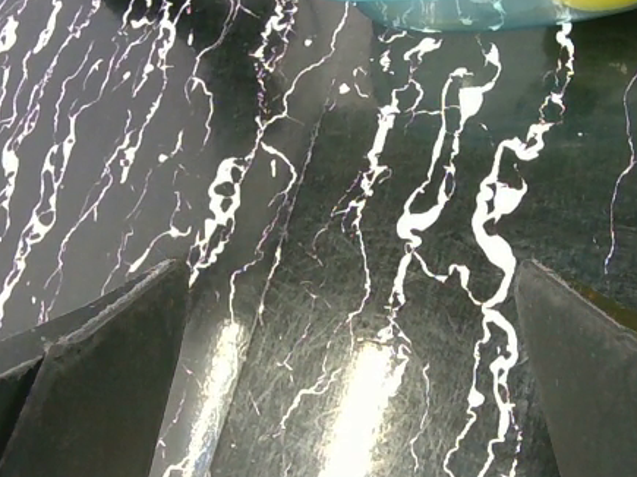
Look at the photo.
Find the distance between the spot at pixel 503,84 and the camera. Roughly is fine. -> 30 centimeters
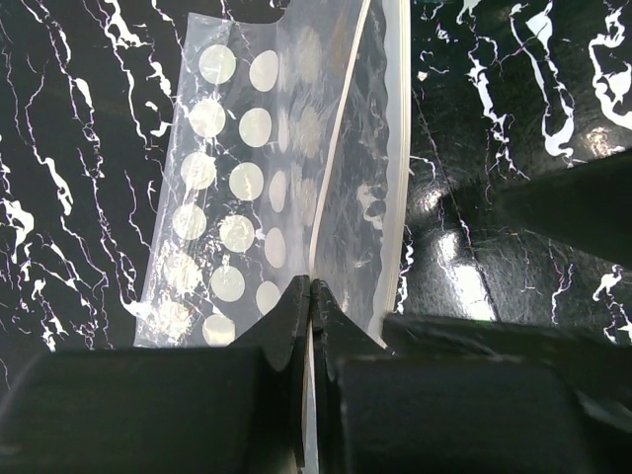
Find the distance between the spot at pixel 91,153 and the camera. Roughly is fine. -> 32 centimeters
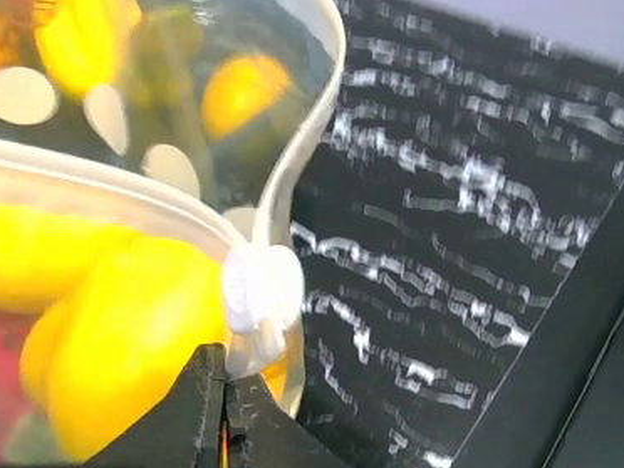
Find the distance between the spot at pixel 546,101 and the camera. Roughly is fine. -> 62 centimeters
